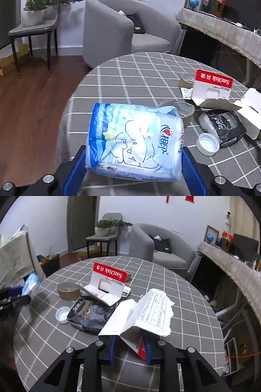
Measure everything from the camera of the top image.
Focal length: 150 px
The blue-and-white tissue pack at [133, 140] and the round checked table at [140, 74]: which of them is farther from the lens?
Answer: Comparing how far the blue-and-white tissue pack at [133, 140] and the round checked table at [140, 74] are from the camera, the farther is the round checked table.
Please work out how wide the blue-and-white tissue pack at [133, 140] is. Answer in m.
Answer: The width across the blue-and-white tissue pack at [133, 140] works out to 0.069 m.
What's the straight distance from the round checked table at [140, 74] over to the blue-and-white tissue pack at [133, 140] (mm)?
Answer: Measured in 3D, the distance from the round checked table at [140, 74] to the blue-and-white tissue pack at [133, 140] is 208 mm.
